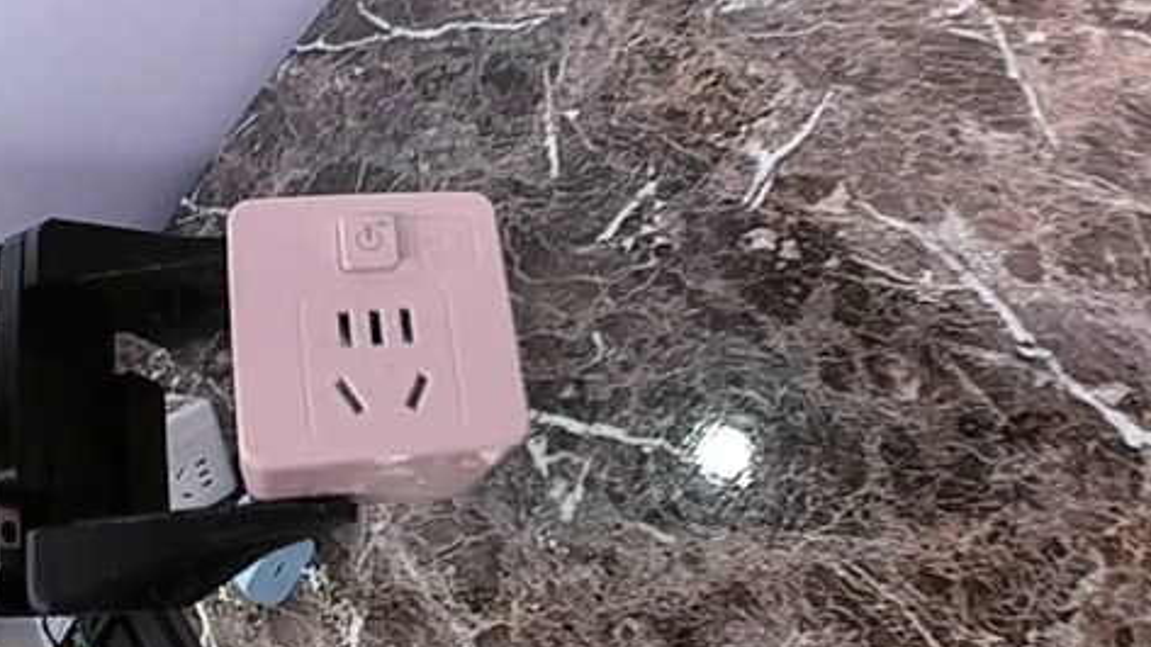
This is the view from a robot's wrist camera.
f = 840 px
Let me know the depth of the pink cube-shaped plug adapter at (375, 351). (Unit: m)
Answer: about 0.166 m
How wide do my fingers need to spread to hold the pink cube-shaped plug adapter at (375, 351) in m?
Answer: about 0.058 m
